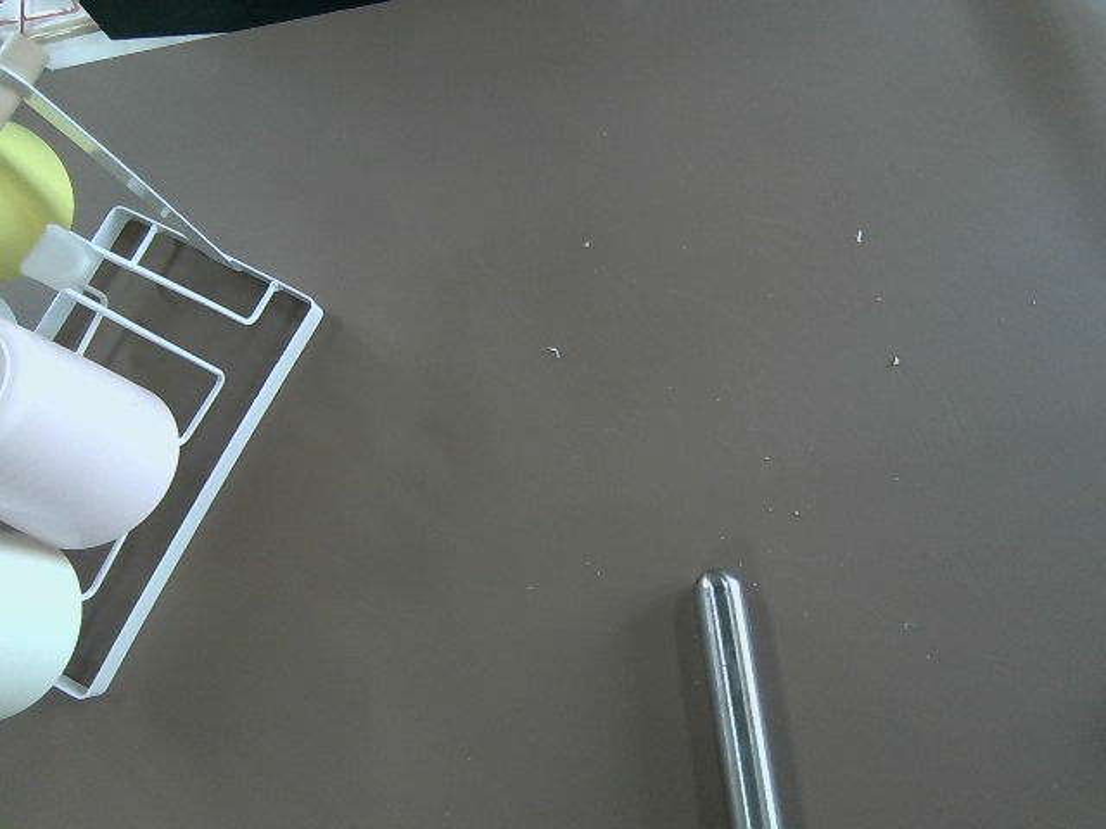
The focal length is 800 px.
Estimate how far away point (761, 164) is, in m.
0.433
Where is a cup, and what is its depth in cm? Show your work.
Pixel: (90, 444)
Endpoints: (88, 360), (88, 546)
Span in pixels = 546 - 360 = 186 px
Actual span ~ 7.7 cm
Depth = focal length * actual span / span in pixels = 800 * 7.7 / 186 = 33.1 cm
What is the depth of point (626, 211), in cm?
42.9
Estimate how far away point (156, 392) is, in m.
0.417
